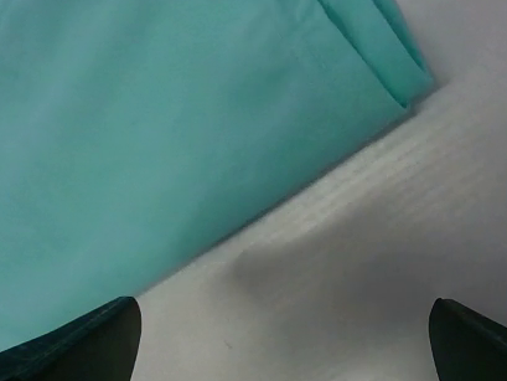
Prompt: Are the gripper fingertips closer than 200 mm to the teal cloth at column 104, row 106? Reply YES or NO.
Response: YES.

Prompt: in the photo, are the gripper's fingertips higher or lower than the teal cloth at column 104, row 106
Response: Lower.

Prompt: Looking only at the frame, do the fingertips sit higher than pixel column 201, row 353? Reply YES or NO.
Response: YES.

